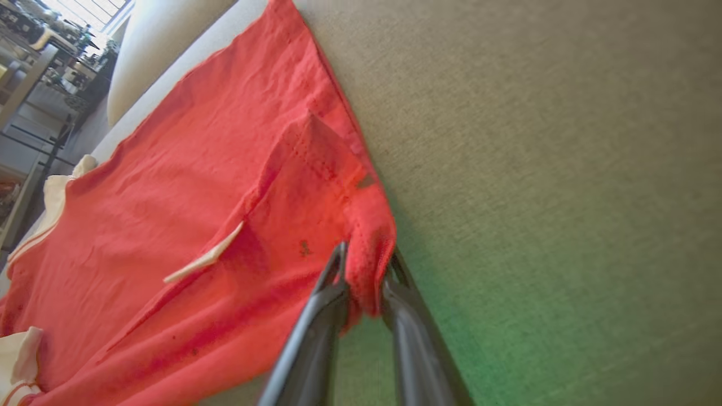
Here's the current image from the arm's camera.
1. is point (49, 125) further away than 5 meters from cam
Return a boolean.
false
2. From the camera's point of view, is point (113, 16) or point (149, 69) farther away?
point (113, 16)
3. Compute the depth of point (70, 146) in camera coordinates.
approximately 2.04 meters
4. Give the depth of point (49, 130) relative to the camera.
approximately 2.06 meters
